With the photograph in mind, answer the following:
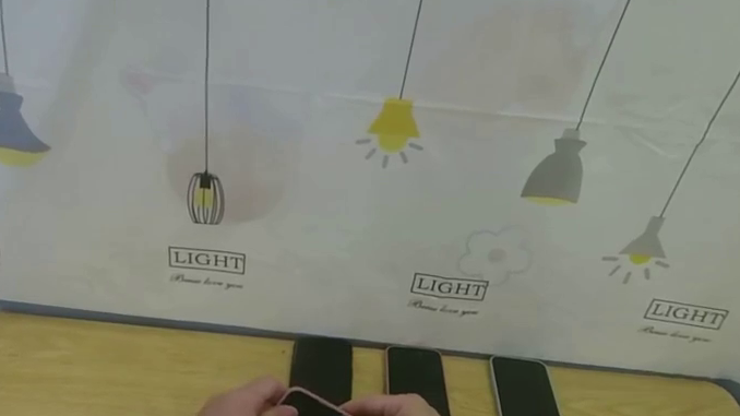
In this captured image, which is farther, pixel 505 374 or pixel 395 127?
pixel 505 374

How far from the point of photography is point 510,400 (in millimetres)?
649

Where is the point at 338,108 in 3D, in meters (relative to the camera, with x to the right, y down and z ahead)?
(-0.032, -0.110, 0.556)

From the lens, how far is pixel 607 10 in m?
0.525

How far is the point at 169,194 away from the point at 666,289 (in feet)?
1.956

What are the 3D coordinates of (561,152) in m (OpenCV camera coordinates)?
(0.201, -0.065, 0.597)

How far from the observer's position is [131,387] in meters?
0.590

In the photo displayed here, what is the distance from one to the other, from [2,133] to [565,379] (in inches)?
27.88

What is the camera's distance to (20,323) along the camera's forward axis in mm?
673

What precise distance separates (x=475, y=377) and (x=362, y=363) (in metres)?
0.140

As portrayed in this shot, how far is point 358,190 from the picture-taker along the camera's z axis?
60.4cm

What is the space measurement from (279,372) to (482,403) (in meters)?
0.245

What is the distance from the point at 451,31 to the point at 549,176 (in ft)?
0.674

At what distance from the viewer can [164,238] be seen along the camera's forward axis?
0.620 m

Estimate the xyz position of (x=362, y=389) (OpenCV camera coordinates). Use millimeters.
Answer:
(-10, 244, 652)

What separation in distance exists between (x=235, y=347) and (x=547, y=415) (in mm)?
383

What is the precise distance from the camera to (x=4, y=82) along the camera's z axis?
0.503m

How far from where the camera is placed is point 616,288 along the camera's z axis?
674 mm

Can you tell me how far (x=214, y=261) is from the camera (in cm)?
64.1
